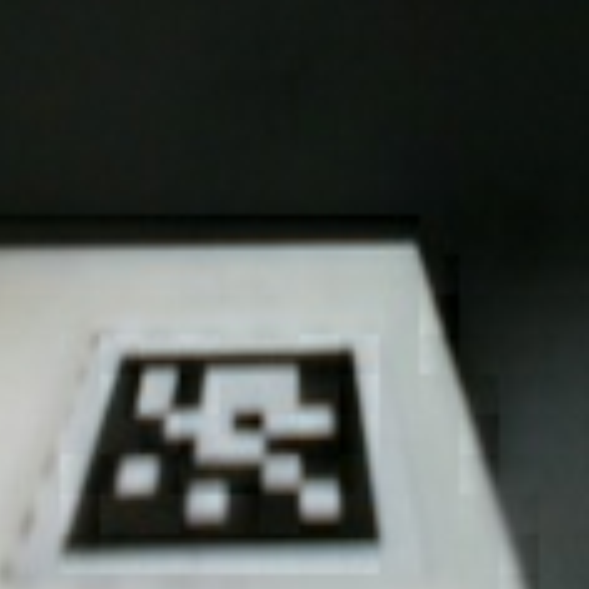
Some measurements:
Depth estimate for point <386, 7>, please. 8.2 cm
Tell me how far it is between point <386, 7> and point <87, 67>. 3.1 cm
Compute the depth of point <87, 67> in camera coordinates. 8.3 cm
